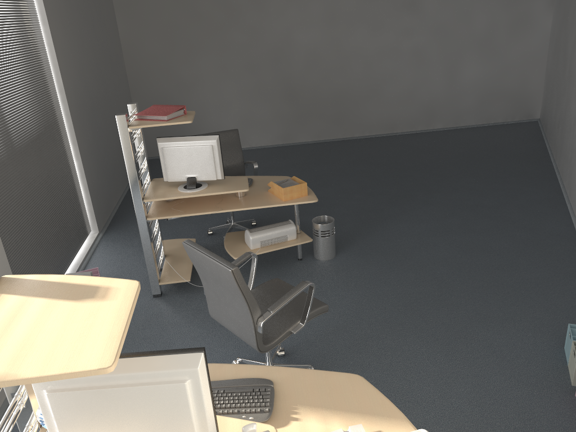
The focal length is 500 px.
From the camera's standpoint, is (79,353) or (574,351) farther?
(574,351)

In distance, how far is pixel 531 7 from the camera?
8.15 metres

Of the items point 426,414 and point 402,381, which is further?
point 402,381

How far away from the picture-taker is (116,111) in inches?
273

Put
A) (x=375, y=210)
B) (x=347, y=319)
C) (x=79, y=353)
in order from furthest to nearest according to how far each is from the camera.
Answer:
(x=375, y=210)
(x=347, y=319)
(x=79, y=353)

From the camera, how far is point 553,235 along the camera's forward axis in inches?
188

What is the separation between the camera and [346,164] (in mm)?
7333

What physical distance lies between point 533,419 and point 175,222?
163 inches

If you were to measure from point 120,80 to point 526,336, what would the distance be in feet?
20.9

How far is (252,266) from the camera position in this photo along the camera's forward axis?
3.24 metres

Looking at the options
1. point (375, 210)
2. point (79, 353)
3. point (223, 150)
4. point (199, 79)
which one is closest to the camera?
point (79, 353)

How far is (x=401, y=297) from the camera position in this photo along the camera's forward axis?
4.00 meters

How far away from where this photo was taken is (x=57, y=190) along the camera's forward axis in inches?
182

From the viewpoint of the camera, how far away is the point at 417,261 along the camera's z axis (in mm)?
4520

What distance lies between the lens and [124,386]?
1.45m

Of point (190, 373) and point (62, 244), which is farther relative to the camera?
point (62, 244)

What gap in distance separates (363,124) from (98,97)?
439 centimetres

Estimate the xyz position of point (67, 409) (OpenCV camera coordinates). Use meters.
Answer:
(-0.65, 0.57, 1.47)

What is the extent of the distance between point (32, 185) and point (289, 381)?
10.0 ft

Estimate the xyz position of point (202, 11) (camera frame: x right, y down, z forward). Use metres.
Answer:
(-1.31, -3.13, 7.64)

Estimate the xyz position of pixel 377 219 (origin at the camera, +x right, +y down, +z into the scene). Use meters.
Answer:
(0.98, 0.03, 5.44)

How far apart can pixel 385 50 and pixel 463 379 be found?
6297 millimetres

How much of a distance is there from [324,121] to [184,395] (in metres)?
7.41
